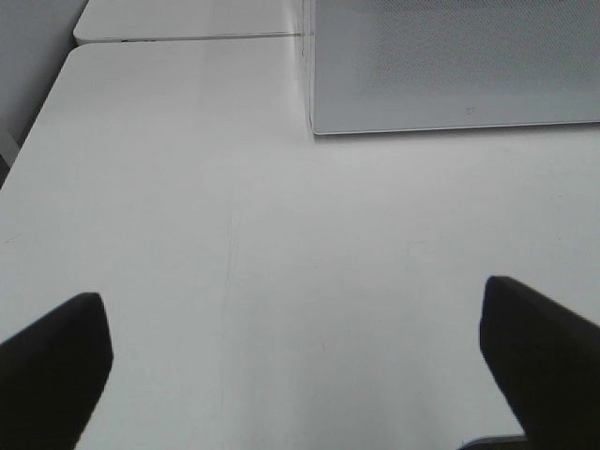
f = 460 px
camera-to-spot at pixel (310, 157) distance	51.6 cm
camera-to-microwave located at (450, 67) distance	46.5 cm
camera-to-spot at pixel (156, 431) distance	33.2 cm
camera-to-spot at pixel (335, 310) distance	39.0 cm
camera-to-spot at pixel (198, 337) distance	37.9 cm
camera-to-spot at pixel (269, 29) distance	71.3 cm
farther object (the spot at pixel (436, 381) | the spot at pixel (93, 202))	the spot at pixel (93, 202)
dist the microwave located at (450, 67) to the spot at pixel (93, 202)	39.1 cm
